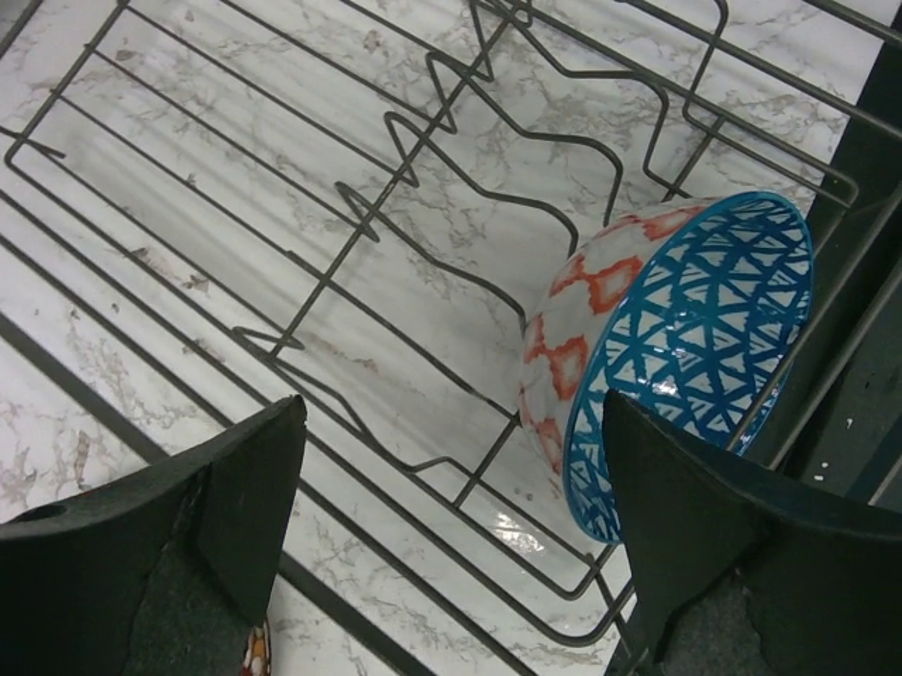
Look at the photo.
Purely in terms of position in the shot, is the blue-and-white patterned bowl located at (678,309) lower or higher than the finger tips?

In the shot, the blue-and-white patterned bowl located at (678,309) appears higher than the finger tips.

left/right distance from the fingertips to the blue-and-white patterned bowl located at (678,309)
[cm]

Laterally, the blue-and-white patterned bowl located at (678,309) lies away from the gripper tips by 8.8 cm to the right.

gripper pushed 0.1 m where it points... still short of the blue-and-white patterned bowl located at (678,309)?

No.

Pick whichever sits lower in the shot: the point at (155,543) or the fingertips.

The point at (155,543) is lower in the shot.

